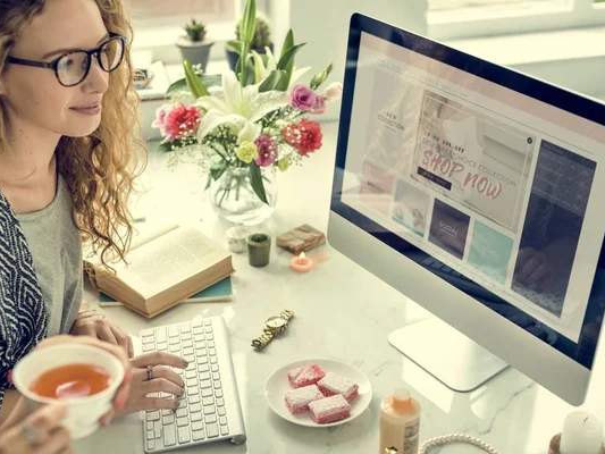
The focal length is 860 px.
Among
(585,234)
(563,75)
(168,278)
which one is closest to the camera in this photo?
(585,234)

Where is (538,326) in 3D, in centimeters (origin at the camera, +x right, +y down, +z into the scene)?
(33, 14, 120)

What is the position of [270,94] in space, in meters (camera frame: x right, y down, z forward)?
(-0.06, -0.26, 1.67)

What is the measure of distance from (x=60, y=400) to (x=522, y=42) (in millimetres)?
2002

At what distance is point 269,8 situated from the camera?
2.38m

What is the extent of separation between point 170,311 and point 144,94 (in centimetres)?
79

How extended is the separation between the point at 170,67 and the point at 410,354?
1.29m

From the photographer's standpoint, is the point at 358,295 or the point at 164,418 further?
the point at 358,295

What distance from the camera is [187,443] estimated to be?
123 cm

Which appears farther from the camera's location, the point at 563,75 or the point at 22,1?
the point at 563,75

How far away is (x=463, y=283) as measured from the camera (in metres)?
1.30

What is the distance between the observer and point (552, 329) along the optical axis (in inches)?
46.5

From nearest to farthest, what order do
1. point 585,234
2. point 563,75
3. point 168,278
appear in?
point 585,234 < point 168,278 < point 563,75

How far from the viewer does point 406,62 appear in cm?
130

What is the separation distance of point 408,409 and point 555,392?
0.22 m

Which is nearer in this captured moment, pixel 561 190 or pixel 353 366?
pixel 561 190

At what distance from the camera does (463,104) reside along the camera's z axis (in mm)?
1223

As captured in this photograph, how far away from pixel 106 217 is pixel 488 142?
702 mm

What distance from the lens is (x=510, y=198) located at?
1189 millimetres

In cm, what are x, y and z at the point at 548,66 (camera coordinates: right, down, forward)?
(68, -45, 240)

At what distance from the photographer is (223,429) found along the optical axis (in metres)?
1.24

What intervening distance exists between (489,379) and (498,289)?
199 millimetres

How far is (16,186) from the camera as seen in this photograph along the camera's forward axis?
4.30 ft
